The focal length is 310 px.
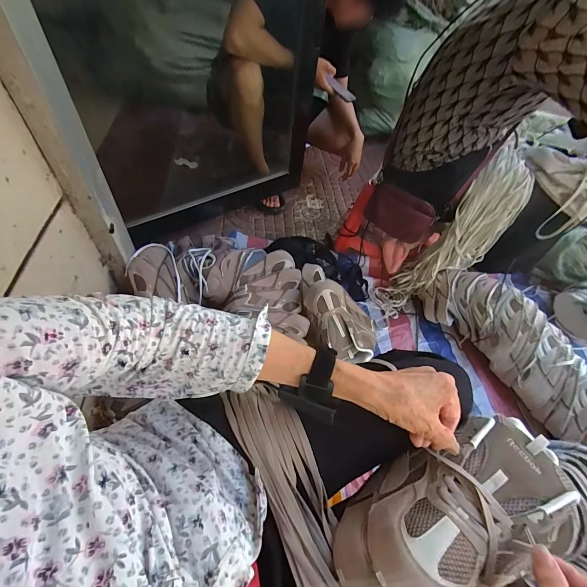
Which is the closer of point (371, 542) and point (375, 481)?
point (371, 542)

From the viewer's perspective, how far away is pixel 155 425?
35.2cm

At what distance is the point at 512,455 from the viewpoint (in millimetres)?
344

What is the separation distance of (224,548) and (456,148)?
94.3cm

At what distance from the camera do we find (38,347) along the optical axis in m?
0.203

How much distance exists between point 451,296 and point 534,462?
2.365 ft

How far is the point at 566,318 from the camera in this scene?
46.83 inches

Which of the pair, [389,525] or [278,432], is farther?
[278,432]

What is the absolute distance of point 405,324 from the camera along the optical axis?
1.051 metres

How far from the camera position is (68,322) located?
0.226 m

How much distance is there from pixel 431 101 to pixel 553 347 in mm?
752

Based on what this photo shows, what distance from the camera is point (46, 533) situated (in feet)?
0.607

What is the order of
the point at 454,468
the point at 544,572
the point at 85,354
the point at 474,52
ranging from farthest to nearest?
the point at 474,52 → the point at 454,468 → the point at 544,572 → the point at 85,354

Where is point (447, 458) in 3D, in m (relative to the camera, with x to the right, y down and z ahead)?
(0.170, 0.183, 0.352)

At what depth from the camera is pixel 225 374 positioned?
318 millimetres

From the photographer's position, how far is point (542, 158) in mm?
827

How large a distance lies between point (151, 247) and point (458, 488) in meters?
0.831

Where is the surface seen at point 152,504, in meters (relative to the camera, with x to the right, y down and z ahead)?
(-0.116, 0.173, 0.250)

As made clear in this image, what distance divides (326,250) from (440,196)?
46.5 centimetres

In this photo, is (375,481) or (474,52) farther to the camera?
(474,52)

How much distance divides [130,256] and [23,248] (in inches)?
12.30

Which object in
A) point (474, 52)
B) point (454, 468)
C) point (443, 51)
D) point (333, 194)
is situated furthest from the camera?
point (333, 194)

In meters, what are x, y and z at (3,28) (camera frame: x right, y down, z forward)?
(-0.382, -0.348, 0.384)
